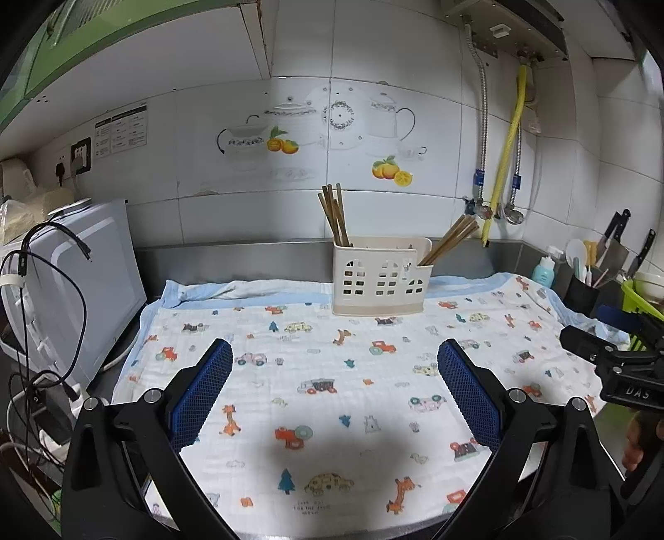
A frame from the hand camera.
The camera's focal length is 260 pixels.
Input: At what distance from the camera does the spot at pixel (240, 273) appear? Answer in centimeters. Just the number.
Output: 54.6
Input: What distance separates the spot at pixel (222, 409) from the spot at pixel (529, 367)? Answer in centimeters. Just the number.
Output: 51.1
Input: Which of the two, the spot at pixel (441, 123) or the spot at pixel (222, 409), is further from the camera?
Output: spot at pixel (441, 123)
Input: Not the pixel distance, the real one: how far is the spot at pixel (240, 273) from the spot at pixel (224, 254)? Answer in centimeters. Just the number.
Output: 5.6
